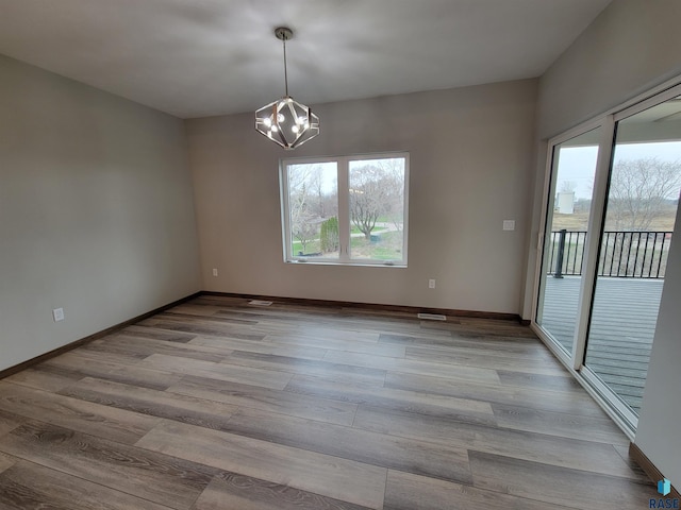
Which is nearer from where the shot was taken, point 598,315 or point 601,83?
point 601,83

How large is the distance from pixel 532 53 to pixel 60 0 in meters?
3.42

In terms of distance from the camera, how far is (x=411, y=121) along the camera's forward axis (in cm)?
325

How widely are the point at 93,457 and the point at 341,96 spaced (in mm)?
3725

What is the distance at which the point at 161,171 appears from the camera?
3691 millimetres

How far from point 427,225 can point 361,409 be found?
87.5 inches

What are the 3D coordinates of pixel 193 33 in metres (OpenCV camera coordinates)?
(-1.08, -1.63, 2.05)

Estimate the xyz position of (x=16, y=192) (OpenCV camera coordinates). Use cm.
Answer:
(-275, -53, 237)

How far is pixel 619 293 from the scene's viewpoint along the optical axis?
2.38m

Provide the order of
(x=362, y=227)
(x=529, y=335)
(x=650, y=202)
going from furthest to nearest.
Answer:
(x=362, y=227), (x=529, y=335), (x=650, y=202)

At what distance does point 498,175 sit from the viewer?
310 cm

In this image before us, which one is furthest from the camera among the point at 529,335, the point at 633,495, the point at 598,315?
the point at 529,335

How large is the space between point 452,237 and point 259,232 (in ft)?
8.55

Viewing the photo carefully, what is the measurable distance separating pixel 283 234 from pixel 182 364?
2039mm

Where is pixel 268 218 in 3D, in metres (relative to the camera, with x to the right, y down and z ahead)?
(-1.01, -0.52, 3.95)

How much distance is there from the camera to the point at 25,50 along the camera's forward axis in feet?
7.27

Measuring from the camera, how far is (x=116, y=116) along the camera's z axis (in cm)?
312

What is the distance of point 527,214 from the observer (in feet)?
10.1

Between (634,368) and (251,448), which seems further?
(634,368)

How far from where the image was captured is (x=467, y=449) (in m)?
1.58

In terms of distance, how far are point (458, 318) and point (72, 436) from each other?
3.53 m

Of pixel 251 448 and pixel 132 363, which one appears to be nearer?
pixel 251 448

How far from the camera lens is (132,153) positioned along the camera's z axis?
332cm
